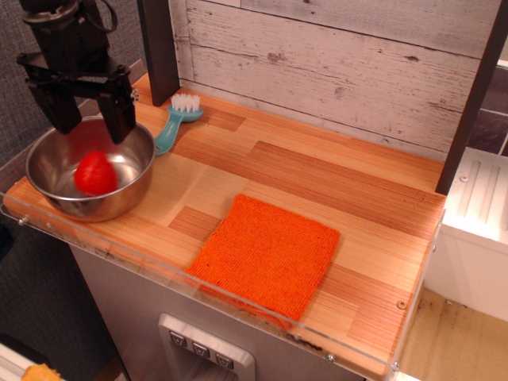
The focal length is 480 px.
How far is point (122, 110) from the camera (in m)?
0.382
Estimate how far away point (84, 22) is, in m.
0.360
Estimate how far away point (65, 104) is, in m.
0.416
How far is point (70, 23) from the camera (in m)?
0.346
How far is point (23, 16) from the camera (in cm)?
33.6
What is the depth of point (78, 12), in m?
0.352
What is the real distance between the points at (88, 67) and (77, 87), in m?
0.024
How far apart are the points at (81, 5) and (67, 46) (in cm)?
3.3
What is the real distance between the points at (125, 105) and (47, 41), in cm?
7.1
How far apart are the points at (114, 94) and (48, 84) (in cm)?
6.7
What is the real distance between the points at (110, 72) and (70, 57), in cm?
3.0
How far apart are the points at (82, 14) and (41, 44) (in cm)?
3.7
